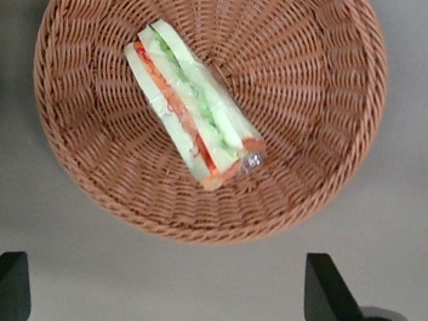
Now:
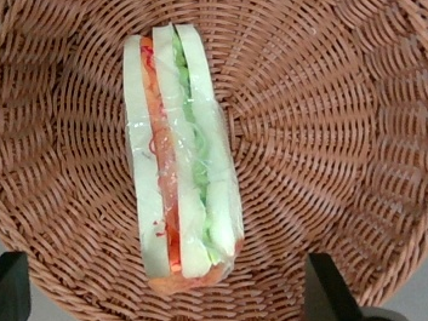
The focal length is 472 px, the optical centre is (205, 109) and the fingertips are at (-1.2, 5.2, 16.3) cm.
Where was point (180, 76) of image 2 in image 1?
[167, 57]
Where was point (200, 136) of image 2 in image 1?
[195, 87]
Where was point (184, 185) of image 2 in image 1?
[197, 121]
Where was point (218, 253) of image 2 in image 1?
[234, 150]
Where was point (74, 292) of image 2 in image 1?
[149, 218]
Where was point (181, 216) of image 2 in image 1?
[203, 139]
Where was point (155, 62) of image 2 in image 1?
[149, 55]
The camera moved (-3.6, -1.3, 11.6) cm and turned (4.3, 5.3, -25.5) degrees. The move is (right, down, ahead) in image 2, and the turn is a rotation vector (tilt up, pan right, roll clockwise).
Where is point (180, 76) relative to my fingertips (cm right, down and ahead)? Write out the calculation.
Match in image 1: (167, 57)
Lens distortion: small
With the camera's turn undone = (167, 57) rotated by (-4.3, -5.3, 25.5) degrees = (143, 70)
Disparity in x = 143 - 180 = -37 px
Pixels from centre = 143 - 205 = -62 px
Depth = (focal length · move right - pixels from centre · move ahead) / disparity = (472 · (-3.6) - (-62) · 11.6) / (-37) = (-1699.2 - (-719.2)) / (-37) = -980 / (-37) = 26.5 cm
Right of the camera = (x - centre x) · depth / focal length = (180 - 205) · 26.5 / 472 = -1.4 cm
Down from the camera = (y - centre y) · depth / focal length = (76 - 109) · 26.5 / 472 = -1.9 cm
Offset = (right, down, depth) - fingertips = (-1.4, -1.9, 26.5) - (-1.2, 5.2, 16.3) = (-0.2, -7.1, 10.2) cm
Between the fingers? no
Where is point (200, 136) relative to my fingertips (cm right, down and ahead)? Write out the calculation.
Match in image 1: (195, 87)
Lens distortion: small
With the camera's turn undone = (195, 87) rotated by (-4.3, -5.3, 25.5) degrees = (155, 110)
Disparity in x = 155 - 200 = -45 px
Pixels from centre = 155 - 205 = -50 px
Depth = (focal length · move right - pixels from centre · move ahead) / disparity = (472 · (-3.6) - (-50) · 11.6) / (-45) = (-1699.2 - (-580)) / (-45) = -1119.2 / (-45) = 24.9 cm
Right of the camera = (x - centre x) · depth / focal length = (200 - 205) · 24.9 / 472 = -0.3 cm
Down from the camera = (y - centre y) · depth / focal length = (136 - 109) · 24.9 / 472 = 1.4 cm
Offset = (right, down, depth) - fingertips = (-0.3, 1.4, 24.9) - (-1.2, 5.2, 16.3) = (0.9, -3.8, 8.6) cm
Between the fingers? no
